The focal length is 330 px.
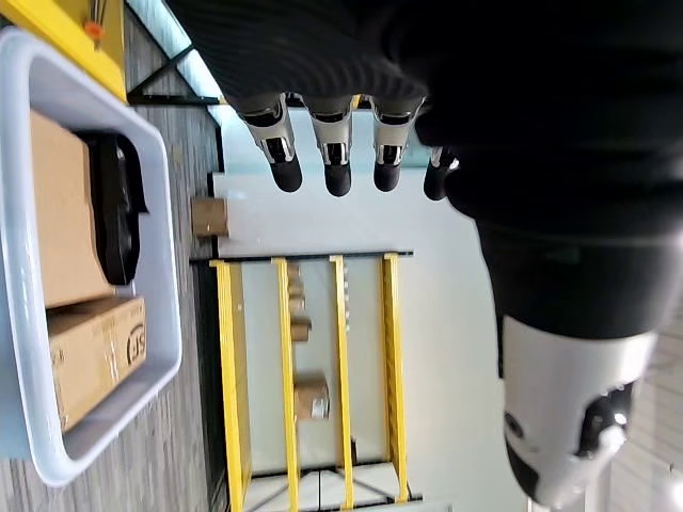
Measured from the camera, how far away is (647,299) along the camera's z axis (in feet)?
0.220

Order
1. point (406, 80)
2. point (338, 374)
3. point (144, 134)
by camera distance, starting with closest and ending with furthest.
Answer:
point (406, 80)
point (144, 134)
point (338, 374)

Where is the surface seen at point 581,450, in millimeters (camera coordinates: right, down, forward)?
(62, 47, 89)

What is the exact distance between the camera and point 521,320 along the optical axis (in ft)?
0.269

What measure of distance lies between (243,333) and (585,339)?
1.764m

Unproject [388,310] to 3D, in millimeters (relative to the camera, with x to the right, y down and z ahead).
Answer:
(213, 193, 1769)

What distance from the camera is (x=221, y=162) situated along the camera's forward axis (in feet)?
5.858

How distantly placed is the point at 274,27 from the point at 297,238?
1619 mm

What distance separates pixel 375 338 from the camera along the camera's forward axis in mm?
1851

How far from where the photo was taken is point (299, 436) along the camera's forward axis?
1.799 m

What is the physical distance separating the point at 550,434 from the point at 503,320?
0.115 feet

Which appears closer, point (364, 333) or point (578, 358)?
point (578, 358)

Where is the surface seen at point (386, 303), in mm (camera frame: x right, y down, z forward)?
(205, 155, 1797)

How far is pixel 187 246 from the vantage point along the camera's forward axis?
142.6 cm

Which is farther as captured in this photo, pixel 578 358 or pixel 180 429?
pixel 180 429

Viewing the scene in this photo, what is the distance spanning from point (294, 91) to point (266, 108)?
26mm

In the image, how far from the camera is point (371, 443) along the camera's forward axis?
6.170 feet

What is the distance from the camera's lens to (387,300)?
1777 mm

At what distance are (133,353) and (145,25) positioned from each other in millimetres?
1144

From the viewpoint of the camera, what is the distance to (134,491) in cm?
104.1

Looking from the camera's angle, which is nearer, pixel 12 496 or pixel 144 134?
pixel 144 134

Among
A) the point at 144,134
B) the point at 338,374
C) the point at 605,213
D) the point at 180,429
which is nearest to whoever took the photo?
the point at 605,213

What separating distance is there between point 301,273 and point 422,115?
169.4 cm
